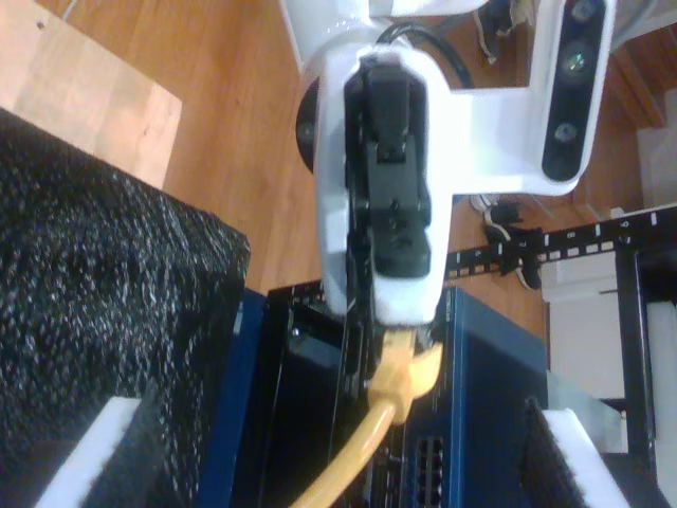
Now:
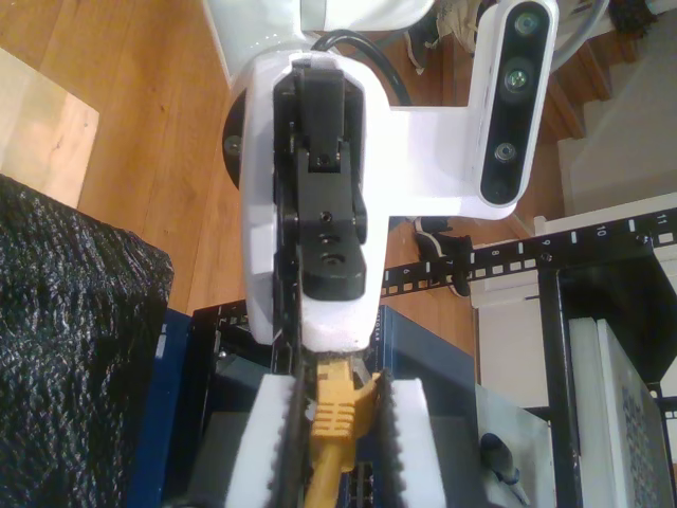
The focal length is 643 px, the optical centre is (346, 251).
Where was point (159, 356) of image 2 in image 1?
[236, 331]
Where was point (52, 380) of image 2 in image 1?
[139, 348]
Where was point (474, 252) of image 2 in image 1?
[548, 234]
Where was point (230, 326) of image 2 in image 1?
[302, 306]
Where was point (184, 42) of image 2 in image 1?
[258, 35]
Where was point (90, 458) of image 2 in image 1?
[173, 423]
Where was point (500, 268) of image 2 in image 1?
[576, 250]
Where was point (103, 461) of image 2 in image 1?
[184, 426]
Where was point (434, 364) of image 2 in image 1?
[503, 347]
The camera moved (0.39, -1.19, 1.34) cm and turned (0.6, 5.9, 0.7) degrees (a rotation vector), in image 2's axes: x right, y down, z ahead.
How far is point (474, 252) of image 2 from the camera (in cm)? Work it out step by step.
Match in image 1: (548, 234)
Lens distortion: small
Without the rotation = (548, 234) rotated by (-0.6, -5.9, -0.7) degrees = (477, 239)
Parallax in y = 239 - 252 = -13 px
Pixels from centre = 239 - 251 = -12 px
Depth = (focal length * move down - pixels from centre * move ahead) / parallax = (643 * (-1.19) - (-12) * 1.34) / (-13) = (-765.17 - (-16.08)) / (-13) = -749.09 / (-13) = 57.6 cm
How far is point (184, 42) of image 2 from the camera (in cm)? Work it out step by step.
Match in image 1: (258, 35)
Lens distortion: small
Without the rotation = (258, 35) rotated by (-0.6, -5.9, -0.7) degrees = (187, 40)
Parallax in x = 187 - 184 = 3 px, too small to triangulate
Estimated depth ~ 207.1 cm
